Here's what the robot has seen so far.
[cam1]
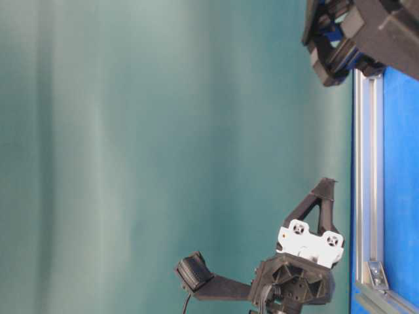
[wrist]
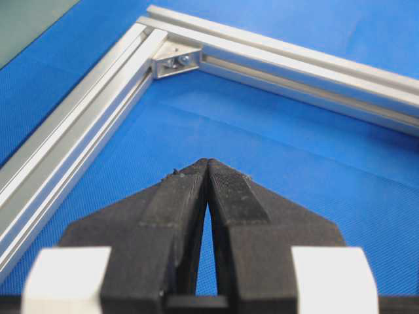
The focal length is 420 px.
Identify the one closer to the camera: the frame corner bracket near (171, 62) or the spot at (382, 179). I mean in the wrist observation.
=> spot at (382, 179)
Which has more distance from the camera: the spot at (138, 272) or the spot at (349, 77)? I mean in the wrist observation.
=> spot at (349, 77)
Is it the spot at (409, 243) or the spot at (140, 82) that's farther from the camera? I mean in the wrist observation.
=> spot at (140, 82)
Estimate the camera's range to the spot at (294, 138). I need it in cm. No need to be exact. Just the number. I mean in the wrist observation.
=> 29
